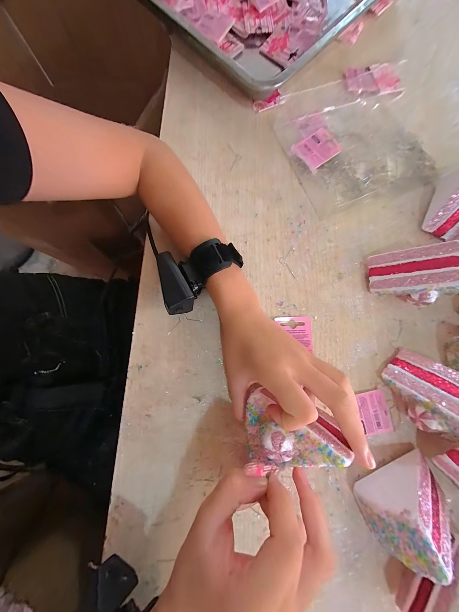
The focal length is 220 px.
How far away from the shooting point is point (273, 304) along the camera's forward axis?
275mm

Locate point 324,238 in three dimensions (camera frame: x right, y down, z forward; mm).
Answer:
(129, -92, 295)

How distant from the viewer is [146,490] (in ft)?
0.76

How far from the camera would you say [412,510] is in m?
0.18

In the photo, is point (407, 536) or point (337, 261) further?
point (337, 261)

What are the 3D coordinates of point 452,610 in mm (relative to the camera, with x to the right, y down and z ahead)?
(183, 250, 179)

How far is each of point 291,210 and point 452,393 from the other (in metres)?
0.27

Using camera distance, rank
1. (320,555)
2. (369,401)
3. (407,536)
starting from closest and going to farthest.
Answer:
(320,555) → (407,536) → (369,401)

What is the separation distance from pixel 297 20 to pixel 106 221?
0.49m

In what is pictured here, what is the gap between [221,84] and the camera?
1.115ft

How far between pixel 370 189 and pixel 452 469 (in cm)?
34.2

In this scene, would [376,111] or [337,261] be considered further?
[376,111]

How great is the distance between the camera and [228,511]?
0.508ft

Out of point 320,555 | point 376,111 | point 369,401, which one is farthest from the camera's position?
point 376,111

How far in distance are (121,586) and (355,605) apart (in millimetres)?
228

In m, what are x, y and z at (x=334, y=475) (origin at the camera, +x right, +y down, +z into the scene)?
(0.114, 0.184, 0.237)

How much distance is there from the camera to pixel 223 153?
31.4 cm

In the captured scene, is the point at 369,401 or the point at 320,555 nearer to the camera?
the point at 320,555

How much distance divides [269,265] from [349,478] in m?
0.26

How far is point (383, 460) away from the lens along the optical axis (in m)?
0.24

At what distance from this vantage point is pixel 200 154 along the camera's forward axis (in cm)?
32.2

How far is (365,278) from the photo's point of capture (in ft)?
0.93

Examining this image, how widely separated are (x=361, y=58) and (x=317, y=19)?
0.10m
